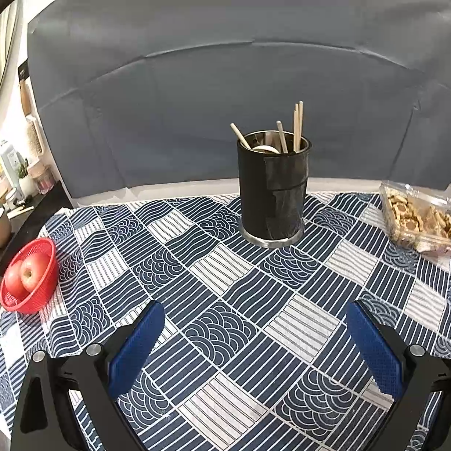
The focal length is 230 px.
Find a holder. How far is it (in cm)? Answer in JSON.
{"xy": [272, 191], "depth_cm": 30.0}
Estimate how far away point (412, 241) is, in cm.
33.9
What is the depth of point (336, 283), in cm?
31.5
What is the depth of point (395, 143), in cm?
42.4
